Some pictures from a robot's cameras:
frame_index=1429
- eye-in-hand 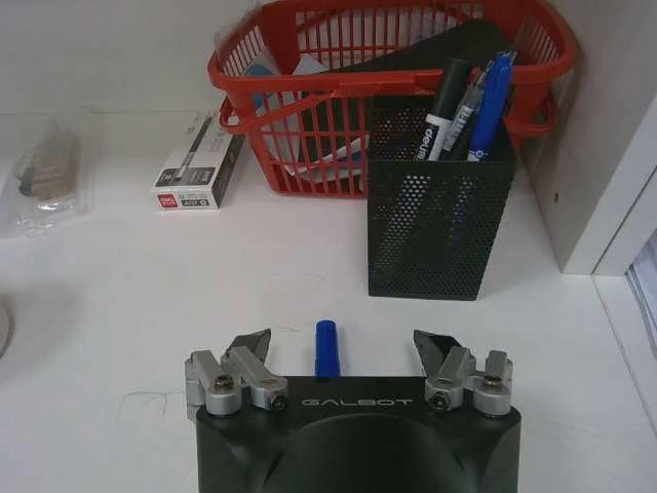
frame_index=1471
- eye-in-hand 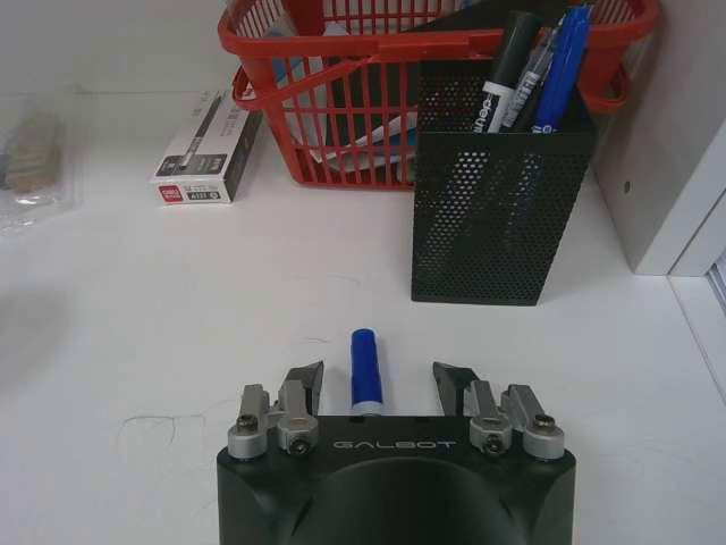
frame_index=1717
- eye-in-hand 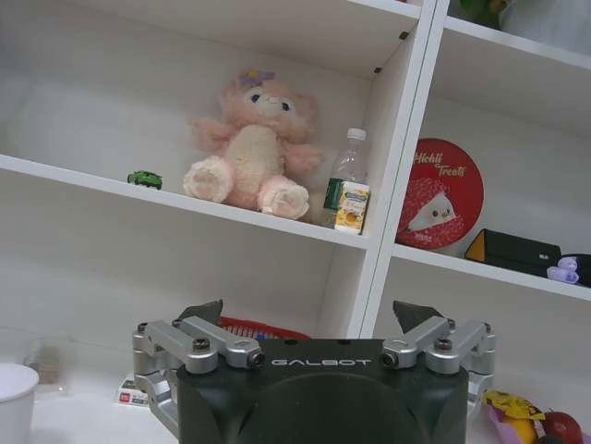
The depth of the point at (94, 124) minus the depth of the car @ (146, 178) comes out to 0.178 m.
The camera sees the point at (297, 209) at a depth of 0.570 m.
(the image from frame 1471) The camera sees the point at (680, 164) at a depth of 0.220 m.
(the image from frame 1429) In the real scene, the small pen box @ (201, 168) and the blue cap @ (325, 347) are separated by 0.216 m, point to point.
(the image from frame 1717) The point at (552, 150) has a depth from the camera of 0.796 m.
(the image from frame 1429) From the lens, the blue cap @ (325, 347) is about 0.235 m away.
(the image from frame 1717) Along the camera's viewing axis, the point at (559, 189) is 0.801 m out.
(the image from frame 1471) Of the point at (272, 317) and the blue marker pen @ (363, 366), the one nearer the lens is the blue marker pen @ (363, 366).
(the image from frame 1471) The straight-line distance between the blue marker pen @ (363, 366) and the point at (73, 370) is 0.165 m.
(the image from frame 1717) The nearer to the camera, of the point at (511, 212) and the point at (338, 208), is the point at (338, 208).
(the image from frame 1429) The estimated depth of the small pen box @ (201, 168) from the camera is 0.365 m.
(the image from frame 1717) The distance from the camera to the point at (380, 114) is 0.635 m.
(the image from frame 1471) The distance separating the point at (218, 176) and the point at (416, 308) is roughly 0.176 m.
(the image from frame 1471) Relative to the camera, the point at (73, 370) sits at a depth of 0.246 m.
